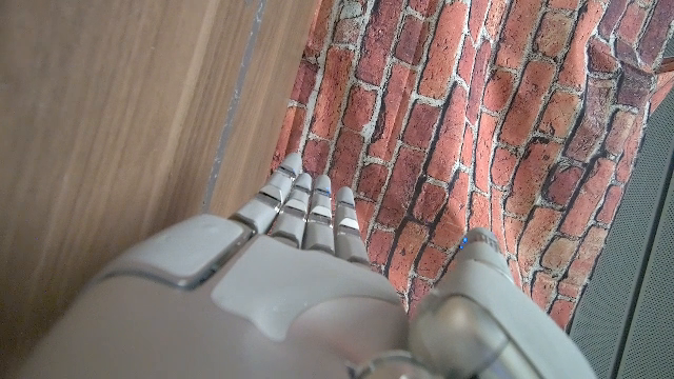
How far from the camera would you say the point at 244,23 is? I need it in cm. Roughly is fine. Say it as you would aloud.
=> twenty-two centimetres
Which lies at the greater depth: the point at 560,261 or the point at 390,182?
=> the point at 560,261
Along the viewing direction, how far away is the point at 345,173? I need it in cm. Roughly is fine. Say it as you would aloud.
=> fifty-five centimetres
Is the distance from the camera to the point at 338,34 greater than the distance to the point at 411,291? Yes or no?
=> no
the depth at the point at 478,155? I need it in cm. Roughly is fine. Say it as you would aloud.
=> fifty-seven centimetres
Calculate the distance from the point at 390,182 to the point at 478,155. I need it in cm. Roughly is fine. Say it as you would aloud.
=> twenty-three centimetres
